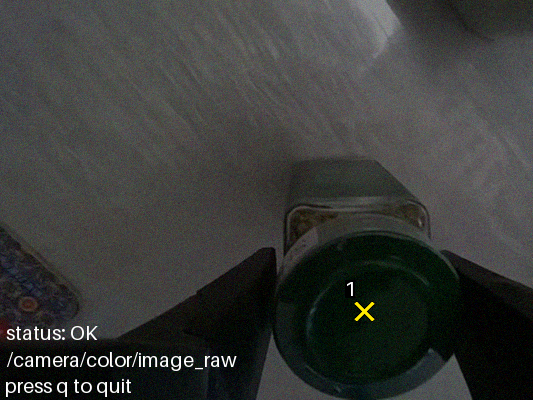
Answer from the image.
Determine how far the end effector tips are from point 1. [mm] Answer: 31 millimeters
